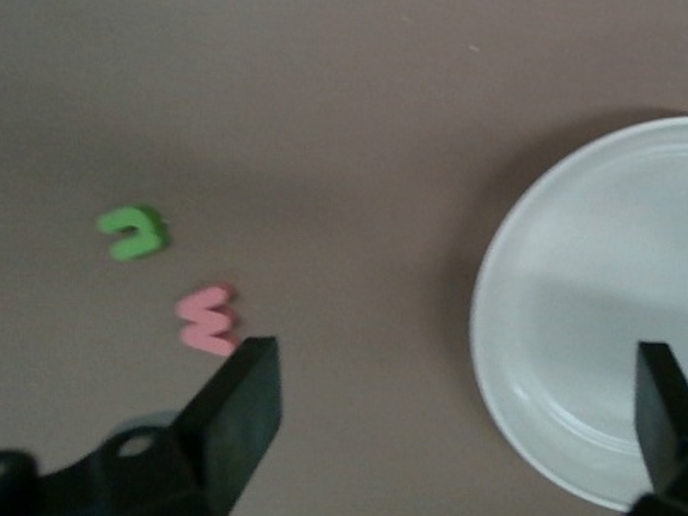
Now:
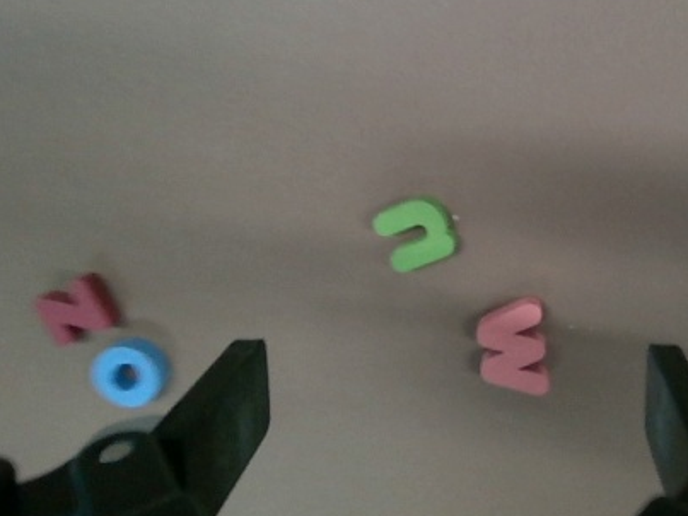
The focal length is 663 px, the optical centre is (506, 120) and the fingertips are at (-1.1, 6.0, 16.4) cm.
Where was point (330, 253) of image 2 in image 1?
[65, 243]
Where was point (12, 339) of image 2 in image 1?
out of view
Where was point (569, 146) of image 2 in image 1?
[250, 172]
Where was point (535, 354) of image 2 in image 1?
[222, 325]
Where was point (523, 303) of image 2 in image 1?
[214, 287]
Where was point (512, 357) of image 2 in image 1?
[204, 327]
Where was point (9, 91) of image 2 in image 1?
out of view
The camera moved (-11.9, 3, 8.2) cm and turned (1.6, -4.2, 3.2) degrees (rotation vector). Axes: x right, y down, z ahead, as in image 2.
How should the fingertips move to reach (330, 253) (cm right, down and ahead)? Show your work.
In image 1: (65, 243)
Lens distortion: small
Without the rotation = (65, 243) rotated by (-1.6, 4.2, -3.2) degrees = (137, 279)
Disparity in x = 137 − 330 = -193 px
Pixels from centre = 137 − 506 = -369 px
Depth = (focal length × move right − pixels from centre × move ahead) / disparity = (663 × (-11.9) − (-369) × 8.2) / (-193) = (-7889.7 − (-3025.8)) / (-193) = -4863.9 / (-193) = 25.2 cm
Right of the camera = (x − centre x) × depth / focal length = (330 − 506) × 25.2 / 663 = -6.7 cm
Down from the camera = (y − centre y) × depth / focal length = (253 − 120) × 25.2 / 663 = 5.1 cm
From the fingertips = (right, down, depth) − fingertips = (-6.7, 5.1, 25.2) − (-1.1, 6.0, 16.4) = (-5.6, -0.9, 8.8) cm
Between the fingers? no
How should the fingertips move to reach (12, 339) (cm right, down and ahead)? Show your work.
In image 1: out of view, so can't triangulate
Depth by eye ≈ 25.5 cm
Right of the camera ≈ -19.2 cm
Down from the camera ≈ 8.5 cm
From the fingertips = (right, down, depth) − fingertips = (-19.2, 8.5, 25.5) − (-1.1, 6.0, 16.4) = (-18.1, 2.5, 9.1) cm
Between the fingers? no
